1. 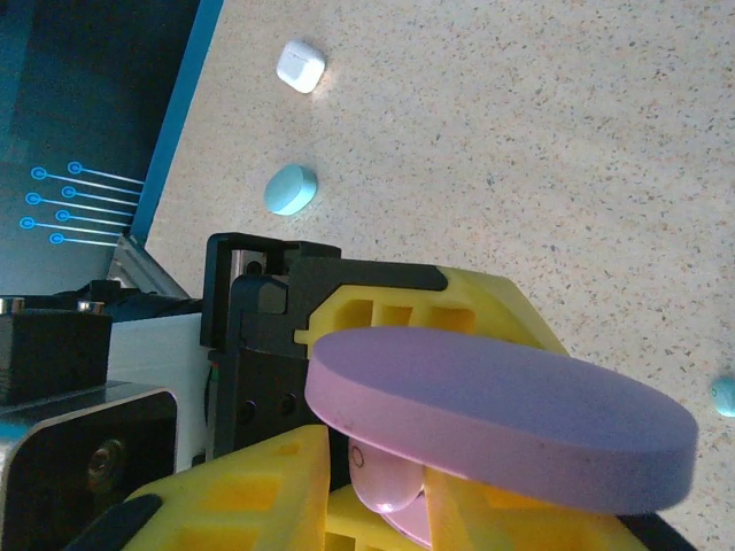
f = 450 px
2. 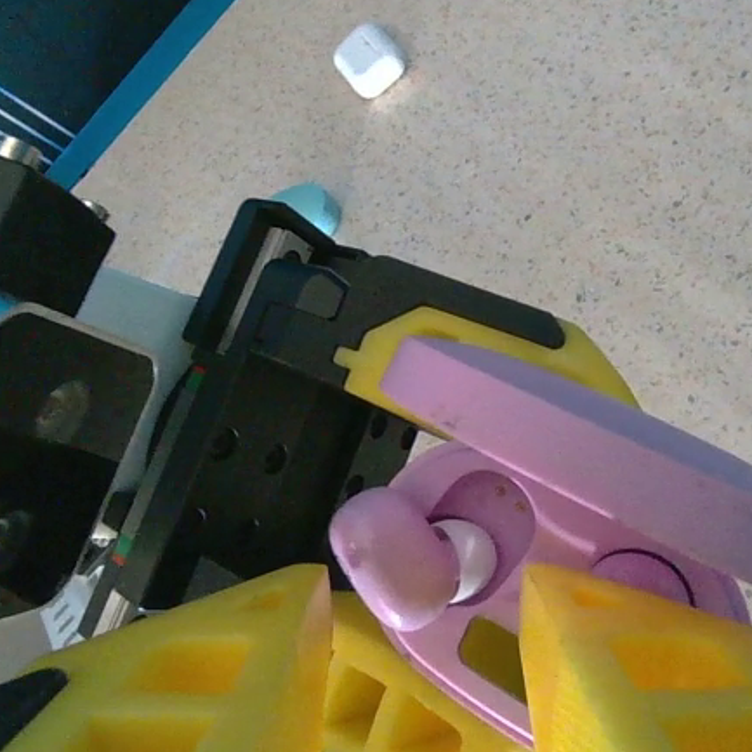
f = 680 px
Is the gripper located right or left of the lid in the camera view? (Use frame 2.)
Left.
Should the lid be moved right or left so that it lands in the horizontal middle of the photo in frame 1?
Left.
